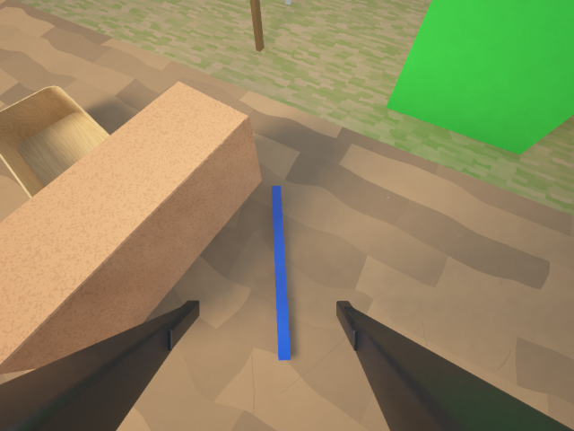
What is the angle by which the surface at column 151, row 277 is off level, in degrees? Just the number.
90
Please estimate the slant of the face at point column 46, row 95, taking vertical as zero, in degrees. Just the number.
0
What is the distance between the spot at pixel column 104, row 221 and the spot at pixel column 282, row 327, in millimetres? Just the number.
138
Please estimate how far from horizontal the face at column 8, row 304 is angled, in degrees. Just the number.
0
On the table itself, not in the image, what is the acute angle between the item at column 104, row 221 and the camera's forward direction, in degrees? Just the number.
35
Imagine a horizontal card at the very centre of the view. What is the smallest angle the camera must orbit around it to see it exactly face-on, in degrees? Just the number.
25
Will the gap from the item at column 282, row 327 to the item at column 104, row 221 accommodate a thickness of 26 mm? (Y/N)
N.
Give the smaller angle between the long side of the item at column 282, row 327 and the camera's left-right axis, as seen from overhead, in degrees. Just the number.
87
